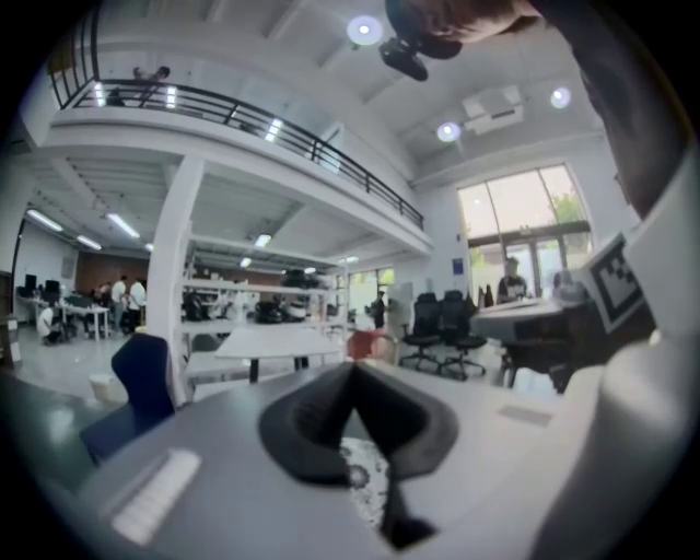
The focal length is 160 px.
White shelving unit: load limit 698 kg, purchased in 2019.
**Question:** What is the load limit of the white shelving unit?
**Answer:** The white shelving unit's load limit is 698 kg.

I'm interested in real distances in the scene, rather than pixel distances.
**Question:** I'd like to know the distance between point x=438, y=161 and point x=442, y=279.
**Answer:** Estimated: 3.35 m.

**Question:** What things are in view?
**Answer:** There are tables, office chairs, white shelves, a balcony with a railing, ceiling lights, large windows and several people.

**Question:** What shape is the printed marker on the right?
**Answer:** The black and white marker is square.

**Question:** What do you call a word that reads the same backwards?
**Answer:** A word that reads the same backwards is called a palindrome.

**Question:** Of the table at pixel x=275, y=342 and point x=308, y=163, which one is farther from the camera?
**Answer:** That's point x=308, y=163.

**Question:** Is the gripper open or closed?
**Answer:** It looks closed at the tips.

